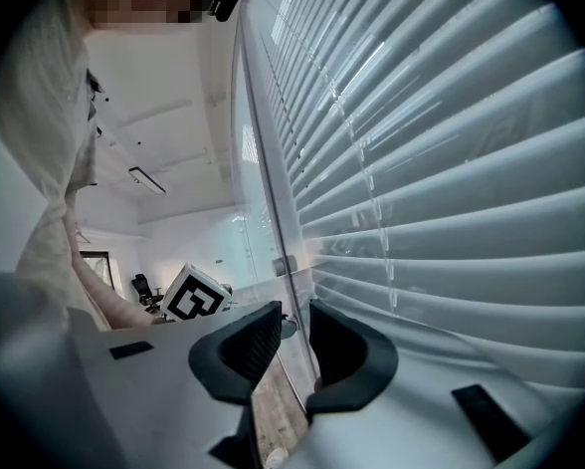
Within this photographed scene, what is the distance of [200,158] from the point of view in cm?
273.1

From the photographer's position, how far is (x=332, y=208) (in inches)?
6.10

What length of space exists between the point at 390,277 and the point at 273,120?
31.3 centimetres

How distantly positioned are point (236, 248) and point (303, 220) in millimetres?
4216

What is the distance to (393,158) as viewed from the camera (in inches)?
3.18

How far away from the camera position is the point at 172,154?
2.315 meters

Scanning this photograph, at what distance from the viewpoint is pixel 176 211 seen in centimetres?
351.2

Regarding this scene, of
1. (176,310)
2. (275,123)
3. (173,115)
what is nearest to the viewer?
(176,310)

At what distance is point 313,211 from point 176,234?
4608mm

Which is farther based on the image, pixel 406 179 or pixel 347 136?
pixel 347 136

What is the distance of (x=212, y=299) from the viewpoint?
0.166m

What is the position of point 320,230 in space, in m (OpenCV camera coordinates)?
(0.035, -0.005, 0.185)

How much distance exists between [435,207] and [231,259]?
438.9 centimetres

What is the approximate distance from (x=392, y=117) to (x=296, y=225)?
18.9 centimetres

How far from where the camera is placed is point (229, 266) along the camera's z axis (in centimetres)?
397.2

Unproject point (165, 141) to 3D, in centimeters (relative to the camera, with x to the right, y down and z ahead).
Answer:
(-233.5, -164.6, 196.9)

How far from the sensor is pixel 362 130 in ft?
0.313

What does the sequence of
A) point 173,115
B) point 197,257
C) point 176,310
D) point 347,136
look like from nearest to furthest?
point 347,136, point 176,310, point 173,115, point 197,257

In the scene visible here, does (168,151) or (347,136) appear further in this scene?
(168,151)

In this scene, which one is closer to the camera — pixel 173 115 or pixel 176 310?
pixel 176 310

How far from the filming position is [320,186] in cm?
16.6

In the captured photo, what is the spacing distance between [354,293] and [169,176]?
426.8cm

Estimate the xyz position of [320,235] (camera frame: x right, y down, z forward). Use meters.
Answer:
(0.036, 0.001, 0.187)
